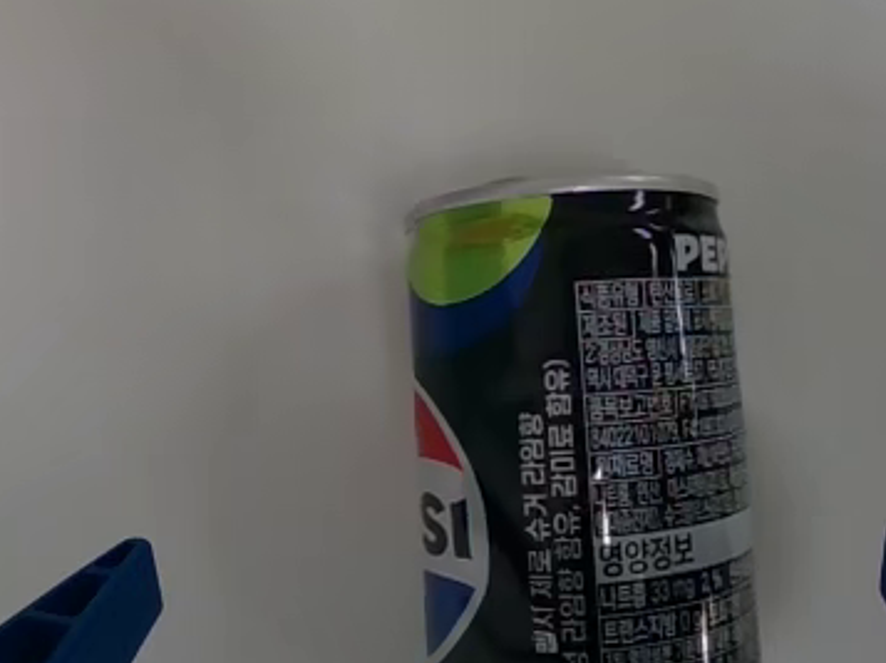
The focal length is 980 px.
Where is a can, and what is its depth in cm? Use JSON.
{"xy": [594, 651], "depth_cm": 13.3}
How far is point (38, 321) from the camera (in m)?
0.179
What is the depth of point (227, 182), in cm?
18.5
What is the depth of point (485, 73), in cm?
19.1
